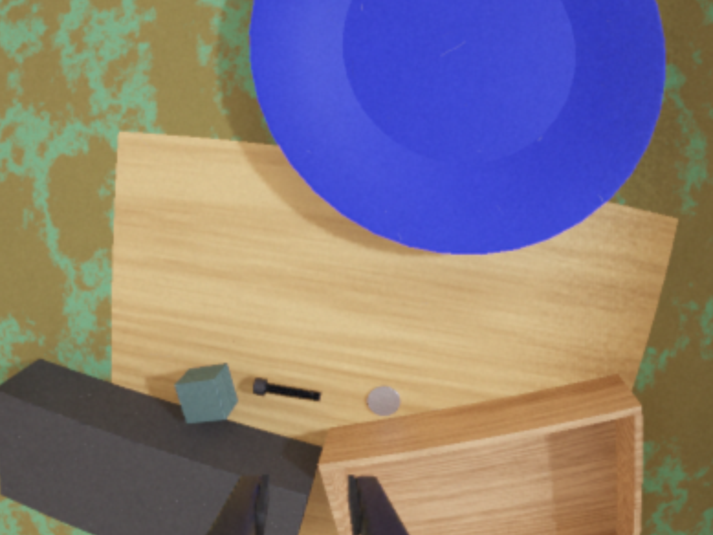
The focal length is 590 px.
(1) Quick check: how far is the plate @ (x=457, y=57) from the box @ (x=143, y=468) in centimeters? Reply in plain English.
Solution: Roughly 32.1 cm.
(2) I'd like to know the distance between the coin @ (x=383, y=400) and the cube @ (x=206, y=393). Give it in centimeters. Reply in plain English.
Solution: About 11.7 cm.
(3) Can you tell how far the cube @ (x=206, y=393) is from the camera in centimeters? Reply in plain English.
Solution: Depth: 36.5 cm.
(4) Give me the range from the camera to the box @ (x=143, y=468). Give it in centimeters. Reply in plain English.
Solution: It's roughly 34.6 cm from the lens.
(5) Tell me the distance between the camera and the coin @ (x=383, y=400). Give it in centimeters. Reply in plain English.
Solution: Close to 38.3 cm.
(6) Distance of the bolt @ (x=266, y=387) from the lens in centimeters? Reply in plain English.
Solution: It's 38.1 cm away.
